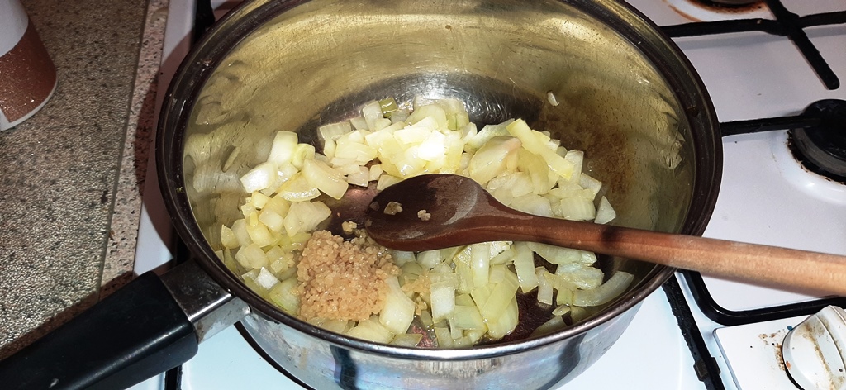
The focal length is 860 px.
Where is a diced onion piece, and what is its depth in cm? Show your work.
Position in the image: (540, 147)
Opposite edges: (511, 122), (572, 174)
Size in the image = √((572 - 511)² + (174 - 122)²) = 80 px
Physical size ≈ 3.4 cm
Depth = focal length · physical size / size in the image = 860 · 3.4 / 80 = 36.5 cm
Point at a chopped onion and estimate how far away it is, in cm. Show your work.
Position in the image: (603, 290)
Opposite edges: (573, 304), (634, 277)
Size in the image = √((634 - 573)² + (304 - 277)²) = 67 px
Physical size ≈ 2.5 cm
Depth = focal length · physical size / size in the image = 860 · 2.5 / 67 = 32.1 cm
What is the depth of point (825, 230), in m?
0.33
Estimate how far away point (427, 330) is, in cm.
32.7
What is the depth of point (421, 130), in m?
0.37
